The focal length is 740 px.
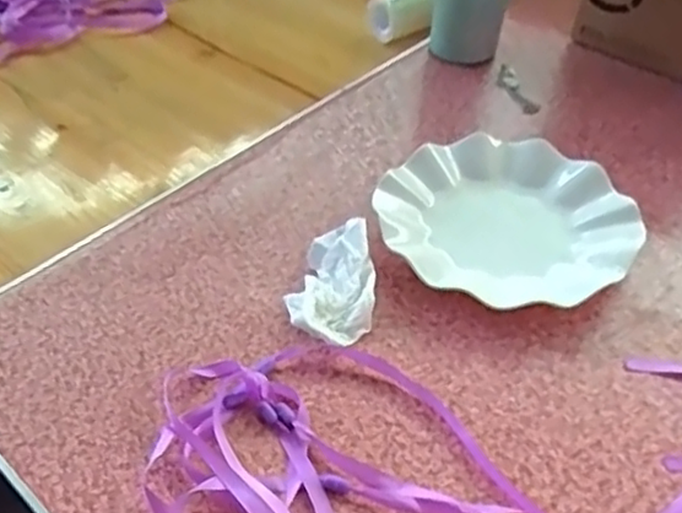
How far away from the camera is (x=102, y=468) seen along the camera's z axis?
422 mm

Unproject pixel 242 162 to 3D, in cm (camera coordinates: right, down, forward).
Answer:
(-8.4, -7.8, 62.7)

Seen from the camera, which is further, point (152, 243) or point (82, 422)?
point (152, 243)

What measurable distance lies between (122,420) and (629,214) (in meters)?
0.386

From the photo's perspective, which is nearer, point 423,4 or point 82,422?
point 82,422

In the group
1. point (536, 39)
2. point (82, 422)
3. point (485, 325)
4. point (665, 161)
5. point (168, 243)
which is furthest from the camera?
point (536, 39)

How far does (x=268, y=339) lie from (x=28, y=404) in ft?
0.531

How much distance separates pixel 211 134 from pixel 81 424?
1.518 feet

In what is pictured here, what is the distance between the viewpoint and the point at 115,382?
46.9 centimetres

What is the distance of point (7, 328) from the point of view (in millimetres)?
497

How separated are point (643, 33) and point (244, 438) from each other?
1.772 ft

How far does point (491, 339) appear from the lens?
0.505m

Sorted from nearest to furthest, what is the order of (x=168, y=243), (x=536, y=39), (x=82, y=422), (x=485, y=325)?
(x=82, y=422) → (x=485, y=325) → (x=168, y=243) → (x=536, y=39)

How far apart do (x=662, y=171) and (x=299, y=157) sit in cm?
29.9

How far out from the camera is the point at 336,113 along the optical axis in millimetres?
683

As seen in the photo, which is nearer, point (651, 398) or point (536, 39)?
point (651, 398)

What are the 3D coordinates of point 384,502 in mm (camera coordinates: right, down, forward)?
(25, 141, 416)

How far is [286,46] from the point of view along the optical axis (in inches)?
37.88

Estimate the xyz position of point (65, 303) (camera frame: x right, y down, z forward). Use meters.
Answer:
(-0.198, 0.034, 0.516)

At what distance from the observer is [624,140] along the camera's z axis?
671 mm

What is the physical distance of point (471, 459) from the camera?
439 millimetres

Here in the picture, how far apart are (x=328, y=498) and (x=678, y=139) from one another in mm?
457

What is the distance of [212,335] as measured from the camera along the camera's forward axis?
50.2cm
